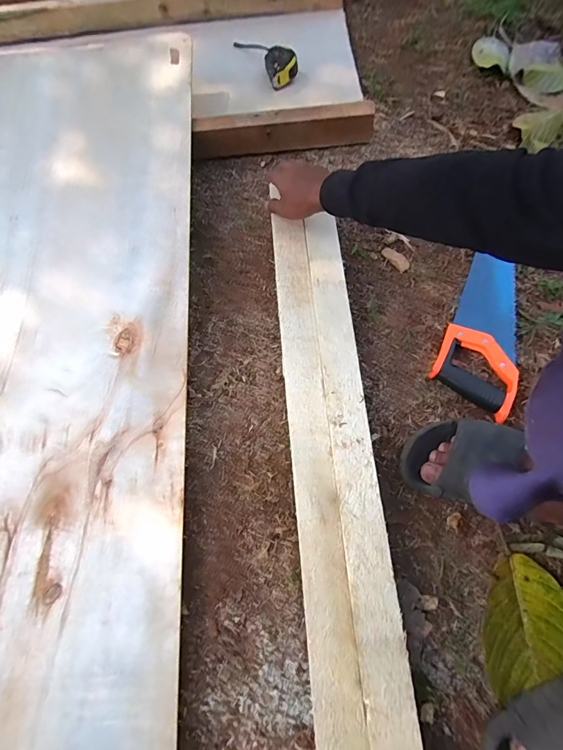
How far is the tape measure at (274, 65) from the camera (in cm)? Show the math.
Endpoints: (234, 41), (279, 90)
Physical size ~ 14.6 cm
Size in the image = sqrt((279 - 234)**2 + (90 - 41)**2) = 67 px
Focal length ~ 370 px
Depth = focal length * physical size / size in the image = 370 * 14.6 / 67 = 80.6 cm
